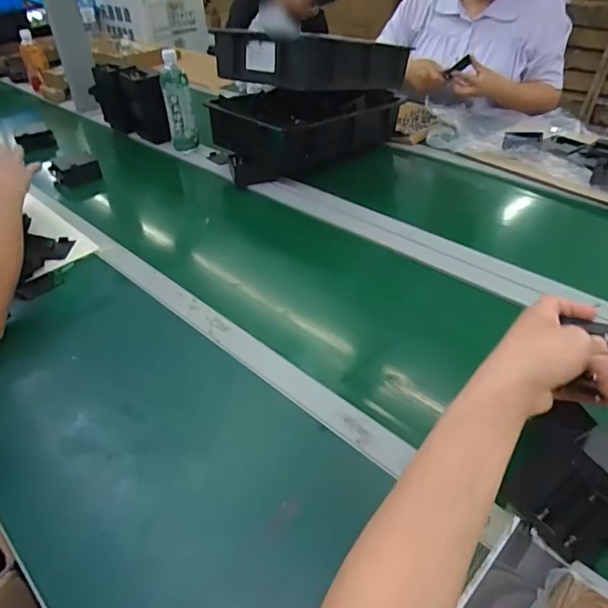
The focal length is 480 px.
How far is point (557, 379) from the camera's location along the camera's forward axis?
375 mm

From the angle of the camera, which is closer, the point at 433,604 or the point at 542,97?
the point at 433,604

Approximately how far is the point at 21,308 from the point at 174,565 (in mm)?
471

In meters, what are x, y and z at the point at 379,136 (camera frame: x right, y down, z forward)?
(0.181, -0.400, 1.143)

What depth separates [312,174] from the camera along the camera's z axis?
104.2cm

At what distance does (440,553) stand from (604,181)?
85.9 centimetres

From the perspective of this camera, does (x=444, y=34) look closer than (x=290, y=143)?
No

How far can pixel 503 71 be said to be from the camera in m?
1.387

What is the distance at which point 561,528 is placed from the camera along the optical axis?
0.424 meters

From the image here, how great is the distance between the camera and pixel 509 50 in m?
1.357

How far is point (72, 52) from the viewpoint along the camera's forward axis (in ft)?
4.765

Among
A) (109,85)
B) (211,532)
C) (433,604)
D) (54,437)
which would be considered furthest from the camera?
(109,85)

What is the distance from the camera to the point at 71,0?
1.408 meters

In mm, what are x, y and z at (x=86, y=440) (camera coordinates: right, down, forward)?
(-242, 152, 532)

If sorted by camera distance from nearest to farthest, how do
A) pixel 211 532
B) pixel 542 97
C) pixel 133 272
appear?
pixel 211 532
pixel 133 272
pixel 542 97

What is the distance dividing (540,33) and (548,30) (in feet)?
0.072

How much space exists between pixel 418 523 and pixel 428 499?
18 mm

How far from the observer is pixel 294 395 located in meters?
0.562

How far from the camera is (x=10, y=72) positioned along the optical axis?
2028mm

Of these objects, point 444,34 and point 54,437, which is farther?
point 444,34

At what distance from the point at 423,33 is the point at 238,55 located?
0.785 meters

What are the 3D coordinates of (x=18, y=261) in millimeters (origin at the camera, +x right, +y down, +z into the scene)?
(-430, -64, 722)

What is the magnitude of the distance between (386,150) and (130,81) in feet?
2.120
